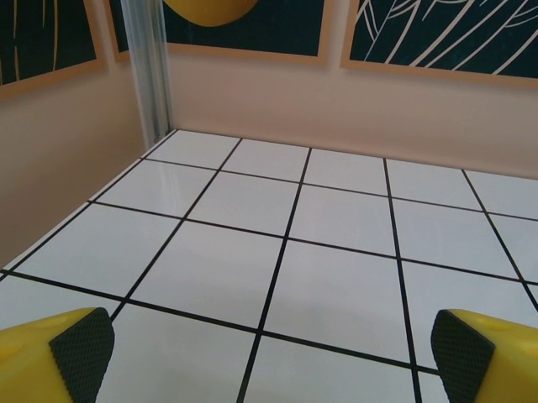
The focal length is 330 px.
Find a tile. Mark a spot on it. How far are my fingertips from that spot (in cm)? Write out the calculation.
Where the fingertips would meet: pixel (272, 324), depth ≈ 9.4 cm
Tile: pixel (337, 297), depth ≈ 25.0 cm
Forward = object depth - fingertip depth = 25.0 - 9.4 = 15.6 cm
Right of the fingertips ≈ 5.1 cm
Down from the fingertips ≈ 3.7 cm
Total distance = √(forward² + right² + down²) = √(15.6² + 5.1² + 3.7²) = 16.8 cm
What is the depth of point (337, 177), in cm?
40.0
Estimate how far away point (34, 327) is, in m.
0.077
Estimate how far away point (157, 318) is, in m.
0.228
